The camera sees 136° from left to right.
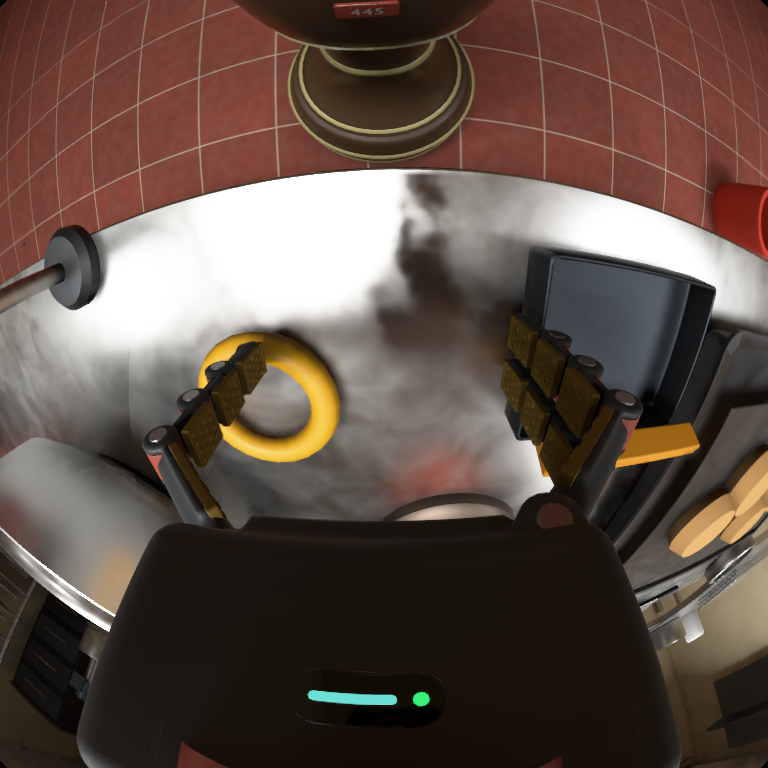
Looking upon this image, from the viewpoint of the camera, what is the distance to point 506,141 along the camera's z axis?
0.807m

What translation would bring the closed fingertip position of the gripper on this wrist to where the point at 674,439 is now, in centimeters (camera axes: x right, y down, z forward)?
(19.9, 5.4, -1.1)

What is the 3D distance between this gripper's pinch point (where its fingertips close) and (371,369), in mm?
40

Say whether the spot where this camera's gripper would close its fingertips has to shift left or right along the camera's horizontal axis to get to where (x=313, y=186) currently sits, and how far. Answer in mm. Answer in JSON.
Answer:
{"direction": "left", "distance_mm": 38}

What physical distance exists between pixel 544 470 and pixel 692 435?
13.5 cm

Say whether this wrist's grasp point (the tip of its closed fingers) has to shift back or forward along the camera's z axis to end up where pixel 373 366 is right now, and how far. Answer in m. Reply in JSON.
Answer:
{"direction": "forward", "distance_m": 0.037}

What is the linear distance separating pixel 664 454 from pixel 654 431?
0.018 metres

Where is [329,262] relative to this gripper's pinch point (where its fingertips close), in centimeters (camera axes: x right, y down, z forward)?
(-3.1, -5.2, 0.3)

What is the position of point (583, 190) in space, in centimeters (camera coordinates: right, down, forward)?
(11.7, -11.3, 14.1)

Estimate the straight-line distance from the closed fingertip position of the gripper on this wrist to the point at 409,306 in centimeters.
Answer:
3.6

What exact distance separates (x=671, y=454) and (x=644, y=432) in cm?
3.0

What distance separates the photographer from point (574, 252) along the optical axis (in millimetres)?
147

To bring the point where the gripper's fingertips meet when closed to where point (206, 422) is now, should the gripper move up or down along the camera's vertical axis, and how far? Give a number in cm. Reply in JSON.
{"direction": "down", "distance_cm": 3.1}

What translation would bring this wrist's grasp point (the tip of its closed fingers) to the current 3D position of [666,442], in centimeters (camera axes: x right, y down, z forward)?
(18.9, 5.5, -1.1)

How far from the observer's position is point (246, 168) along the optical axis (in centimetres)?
86.5

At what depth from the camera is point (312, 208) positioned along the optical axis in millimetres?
155

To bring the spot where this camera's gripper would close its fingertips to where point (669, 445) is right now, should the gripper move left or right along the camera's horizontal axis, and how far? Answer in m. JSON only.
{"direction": "right", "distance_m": 0.191}

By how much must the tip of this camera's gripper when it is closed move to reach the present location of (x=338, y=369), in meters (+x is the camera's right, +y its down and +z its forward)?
(-0.029, 0.007, 0.039)

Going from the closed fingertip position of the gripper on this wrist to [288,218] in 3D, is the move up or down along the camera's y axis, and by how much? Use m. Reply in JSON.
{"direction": "up", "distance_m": 0.075}

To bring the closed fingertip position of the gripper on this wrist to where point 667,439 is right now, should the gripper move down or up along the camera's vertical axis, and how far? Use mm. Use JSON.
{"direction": "down", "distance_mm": 54}
